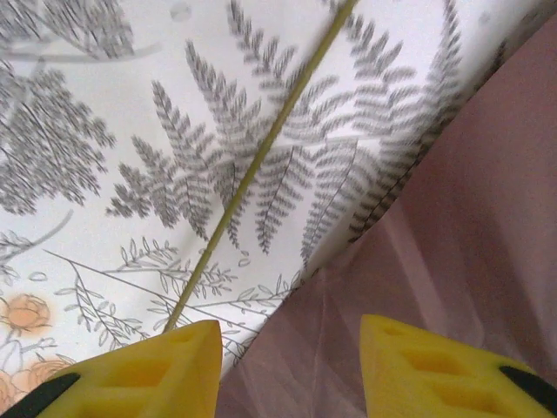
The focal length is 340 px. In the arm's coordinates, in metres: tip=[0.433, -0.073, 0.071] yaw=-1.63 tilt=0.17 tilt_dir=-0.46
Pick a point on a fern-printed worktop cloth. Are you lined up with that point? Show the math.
Fern-printed worktop cloth: pixel (140, 104)
Where the gripper would land: (278, 254)
Gap right in the picture: about -0.048 m
Gap up in the picture: about 0.061 m
Picture right, in the arm's axes = (cos(yaw), sin(yaw)) = (cos(-1.63), sin(-1.63)) = (-0.059, -0.998)
Picture up, in the arm's axes = (-sin(yaw), cos(yaw)) = (0.998, -0.059)
Move = gap right * picture right + gap up * picture up = -0.048 * (-0.059, -0.998) + 0.061 * (0.998, -0.059) = (0.064, 0.044) m
Target = tip + move = (0.433, -0.073) + (0.064, 0.044) = (0.497, -0.029) m
Length of the move = sqrt(0.064^2 + 0.044^2) = 0.078 m
Lined up (within 0.02 m)? 0.078 >= 0.02, so no
